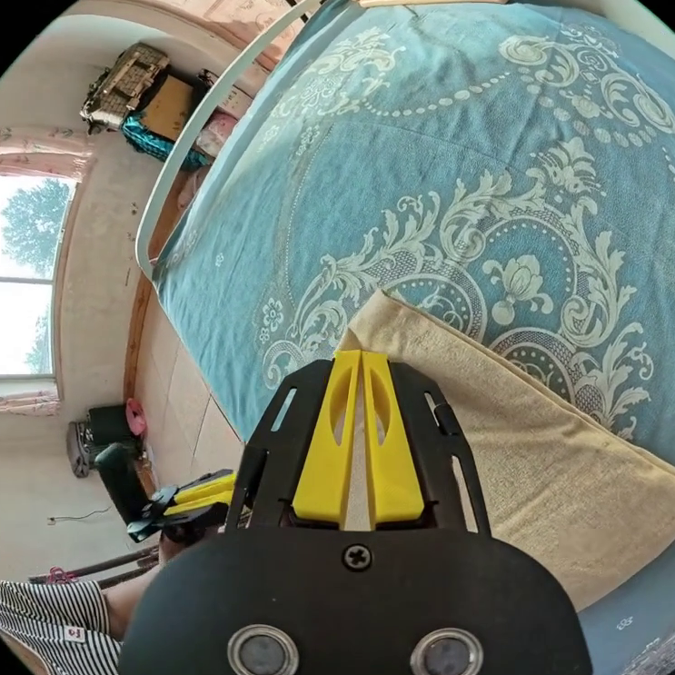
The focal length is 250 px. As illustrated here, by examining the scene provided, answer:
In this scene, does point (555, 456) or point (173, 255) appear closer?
point (555, 456)

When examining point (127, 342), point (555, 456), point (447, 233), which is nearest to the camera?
point (555, 456)

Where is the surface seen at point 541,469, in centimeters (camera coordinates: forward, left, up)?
(12.3, -13.9, -8.7)

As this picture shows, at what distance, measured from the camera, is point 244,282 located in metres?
0.328

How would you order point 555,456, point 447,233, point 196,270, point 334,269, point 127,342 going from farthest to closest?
point 127,342 > point 196,270 > point 334,269 > point 447,233 > point 555,456

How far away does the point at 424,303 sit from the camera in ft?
0.650

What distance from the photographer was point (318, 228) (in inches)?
10.54

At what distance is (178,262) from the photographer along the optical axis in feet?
1.528

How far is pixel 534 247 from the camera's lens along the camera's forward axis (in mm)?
152

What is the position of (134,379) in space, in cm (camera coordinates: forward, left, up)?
(261.0, 255.9, -45.5)

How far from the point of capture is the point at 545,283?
147 mm

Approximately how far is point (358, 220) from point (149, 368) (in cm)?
285.4

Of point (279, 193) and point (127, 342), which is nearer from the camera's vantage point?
point (279, 193)

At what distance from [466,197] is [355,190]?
0.374 ft

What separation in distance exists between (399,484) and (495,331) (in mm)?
152

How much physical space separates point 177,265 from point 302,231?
0.347 metres

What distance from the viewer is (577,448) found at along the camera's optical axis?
11.1 cm

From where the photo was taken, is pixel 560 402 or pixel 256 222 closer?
pixel 560 402

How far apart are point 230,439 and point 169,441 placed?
1172mm

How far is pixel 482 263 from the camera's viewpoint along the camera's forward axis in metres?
0.175

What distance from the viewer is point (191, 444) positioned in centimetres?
162.9

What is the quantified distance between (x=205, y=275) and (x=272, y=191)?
6.92 inches

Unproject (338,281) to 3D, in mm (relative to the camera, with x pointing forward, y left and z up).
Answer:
(247, -1, 55)
